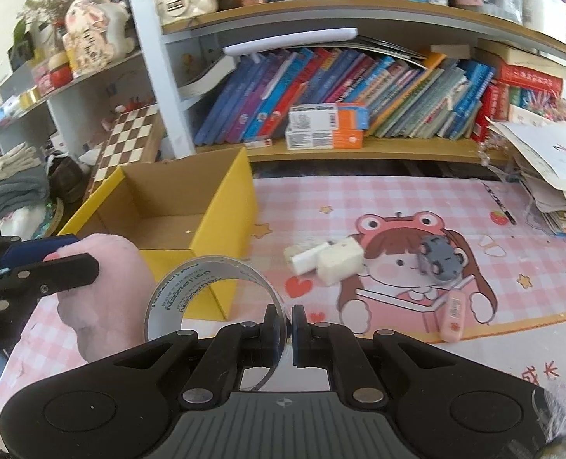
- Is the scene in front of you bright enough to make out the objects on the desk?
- Yes, the scene is brightly and fairly evenly lit, so the objects on the desk are easy to see.
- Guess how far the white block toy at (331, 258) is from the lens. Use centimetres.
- Looks like 32.7 centimetres.
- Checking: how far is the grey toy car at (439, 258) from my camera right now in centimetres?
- Roughly 29.7 centimetres from the viewpoint.
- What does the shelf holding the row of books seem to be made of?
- Wood
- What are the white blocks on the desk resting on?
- A pink checked mat
